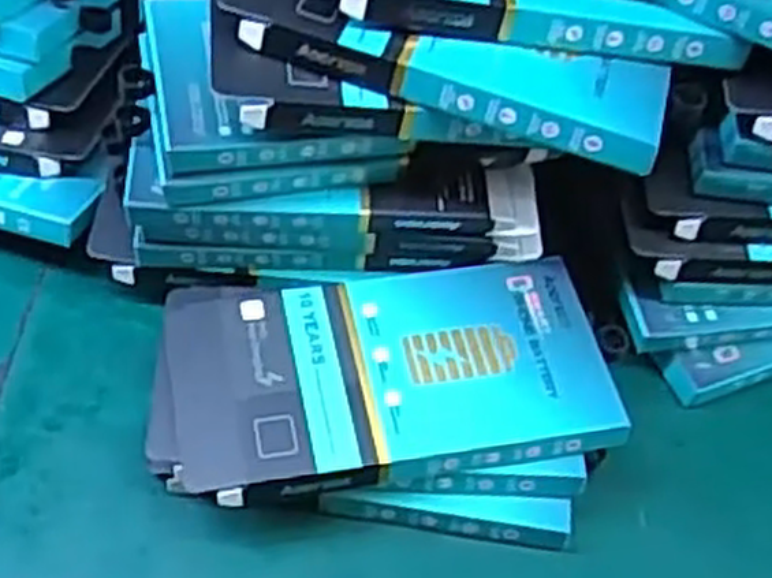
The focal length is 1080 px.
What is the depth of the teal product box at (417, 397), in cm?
38.3
